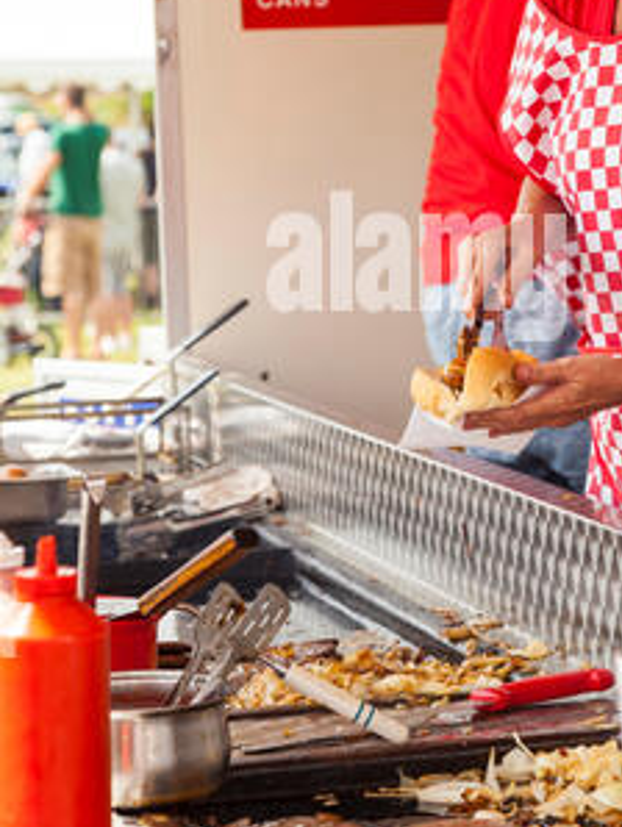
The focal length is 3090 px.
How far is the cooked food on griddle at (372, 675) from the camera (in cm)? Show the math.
Edges: (249, 671), (546, 663)
Actual span ≈ 24.6 cm
Span in the image = √((546 − 249)² + (671 − 663)²) = 297 px
Depth = focal length × actual span / span in the image = 3090 × 24.6 / 297 = 255.9 cm
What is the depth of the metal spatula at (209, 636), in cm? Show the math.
Edges: (234, 588), (166, 705)
Actual span ≈ 9.9 cm
Span in the image = √((234 − 166)² + (705 − 588)²) = 135 px
Depth = focal length × actual span / span in the image = 3090 × 9.9 / 135 = 226.6 cm
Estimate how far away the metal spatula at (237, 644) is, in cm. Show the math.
Edges: (195, 690), (289, 602)
Actual span ≈ 9.6 cm
Span in the image = √((289 − 195)² + (690 − 602)²) = 129 px
Depth = focal length × actual span / span in the image = 3090 × 9.6 / 129 = 230.0 cm
